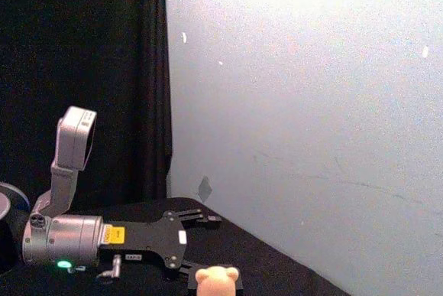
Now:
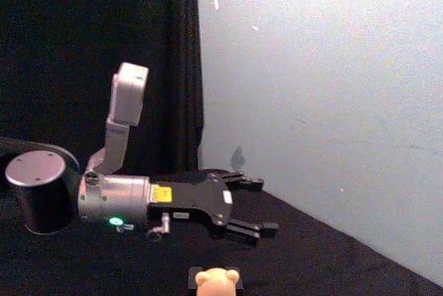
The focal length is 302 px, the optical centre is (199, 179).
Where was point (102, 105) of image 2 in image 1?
hidden
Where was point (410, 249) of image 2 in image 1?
[366, 284]
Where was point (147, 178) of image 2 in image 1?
[99, 218]
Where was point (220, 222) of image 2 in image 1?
[172, 265]
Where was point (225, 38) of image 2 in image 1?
[193, 71]
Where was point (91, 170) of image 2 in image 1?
[36, 212]
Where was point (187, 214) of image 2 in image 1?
[140, 256]
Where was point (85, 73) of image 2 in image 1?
[51, 99]
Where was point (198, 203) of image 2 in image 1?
[151, 245]
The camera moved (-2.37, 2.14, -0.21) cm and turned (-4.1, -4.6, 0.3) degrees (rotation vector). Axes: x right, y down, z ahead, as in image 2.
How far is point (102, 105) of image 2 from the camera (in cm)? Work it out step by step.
Match in image 1: hidden, so can't triangulate
Estimated depth ≈ 88.2 cm
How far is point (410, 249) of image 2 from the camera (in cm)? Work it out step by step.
Match in image 1: (366, 284)
Lens distortion: small
With the camera's turn undone = (366, 284) rotated by (4.1, 4.6, -0.3) degrees = (395, 264)
Shift in x = 395 - 410 = -15 px
Pixels from centre = 395 - 199 = 196 px
Depth = (focal length * move right - pixels from centre * move ahead) / shift = (302 * (-2.37) - 196 * (-0.21)) / (-15) = (-715.74 - (-41.16)) / (-15) = -674.58 / (-15) = 45.0 cm
